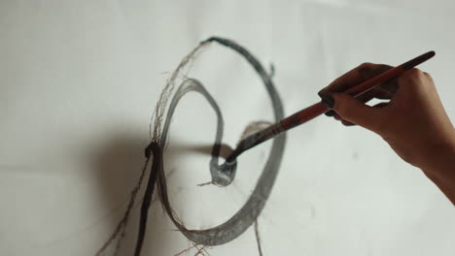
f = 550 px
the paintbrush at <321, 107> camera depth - 55 centimeters
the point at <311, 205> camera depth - 66 centimeters
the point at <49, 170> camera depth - 52 centimeters
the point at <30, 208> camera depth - 50 centimeters
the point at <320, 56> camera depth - 72 centimeters
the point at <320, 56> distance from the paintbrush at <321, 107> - 19 centimeters
